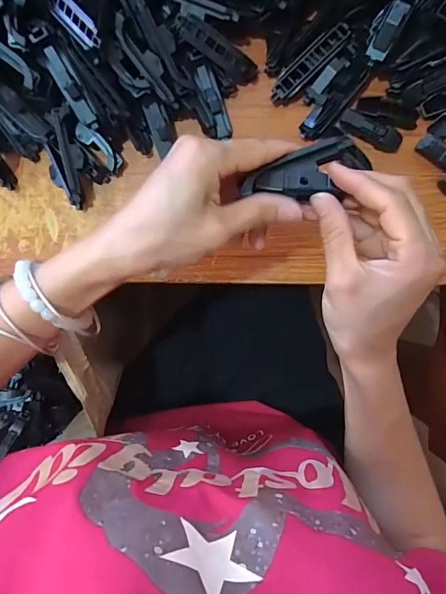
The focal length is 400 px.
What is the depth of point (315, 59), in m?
0.332
